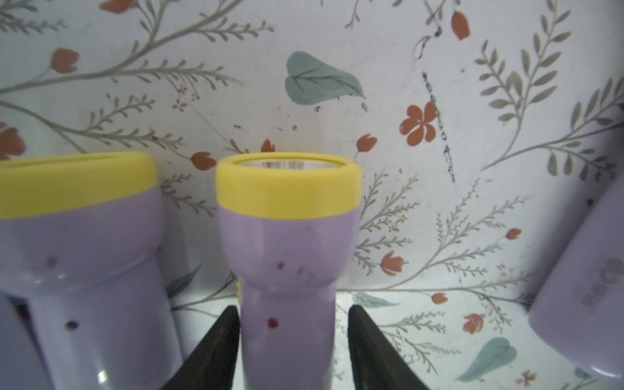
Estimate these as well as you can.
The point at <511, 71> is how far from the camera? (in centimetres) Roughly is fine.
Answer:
~8 cm
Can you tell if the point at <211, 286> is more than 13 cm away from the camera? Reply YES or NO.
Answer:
NO
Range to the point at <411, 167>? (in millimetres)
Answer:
~92 mm
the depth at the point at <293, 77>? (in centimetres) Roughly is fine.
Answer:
~8 cm
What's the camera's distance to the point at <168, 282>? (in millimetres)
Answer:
~99 mm
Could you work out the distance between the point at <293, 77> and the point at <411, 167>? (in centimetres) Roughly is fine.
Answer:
~6 cm
